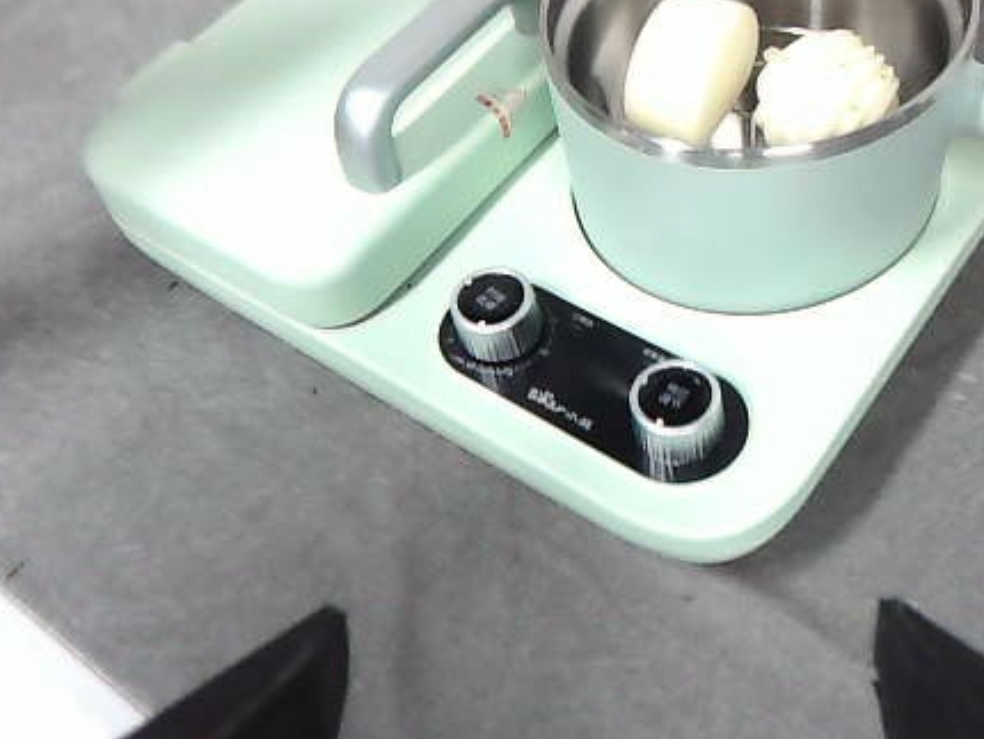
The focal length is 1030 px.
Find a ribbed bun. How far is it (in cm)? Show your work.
Position in the image: (829, 85)
Edge pixels: (756, 88), (898, 88)
Span in pixels = 898 - 756 = 142 px
Real span: about 5.1 cm
Depth = focal length * real span / span in pixels = 1030 * 5.1 / 142 = 37.0 cm
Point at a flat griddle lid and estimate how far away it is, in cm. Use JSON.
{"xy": [271, 145], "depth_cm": 43.6}
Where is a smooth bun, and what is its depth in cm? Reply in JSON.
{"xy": [685, 67], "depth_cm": 38.8}
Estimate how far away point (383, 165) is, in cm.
40.6
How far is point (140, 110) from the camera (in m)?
0.460
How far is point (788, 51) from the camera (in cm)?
37.9
